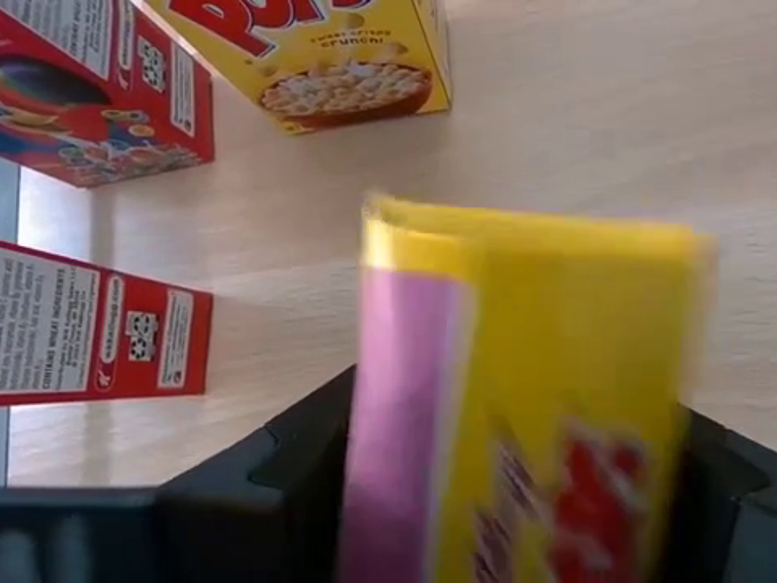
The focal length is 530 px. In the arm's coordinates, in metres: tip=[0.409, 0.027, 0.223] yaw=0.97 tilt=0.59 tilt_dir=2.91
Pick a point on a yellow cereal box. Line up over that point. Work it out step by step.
Yellow cereal box: at (539, 404)
Spot straight below the gripper: (485, 388)
Offset right in the image ≈ 0.014 m
Offset up in the image ≈ -0.003 m
Image right, in the arm's axes = (cos(yaw), sin(yaw)) = (cos(0.97), sin(0.97)) = (0.565, 0.825)
Image up, in the arm's axes = (-sin(yaw), cos(yaw)) = (-0.825, 0.565)
Move = offset right × image right + offset up × image up = 0.014 × (0.565, 0.825) + (-0.003) × (-0.825, 0.565) = (0.010, 0.010) m
Goal = tip + move = (0.409, 0.027) + (0.010, 0.010) = (0.419, 0.037) m
Length of the move = √(0.010² + 0.010²) = 0.014 m
Lined up before the move (within 0.02 m)? 0.014 < 0.02, so yes
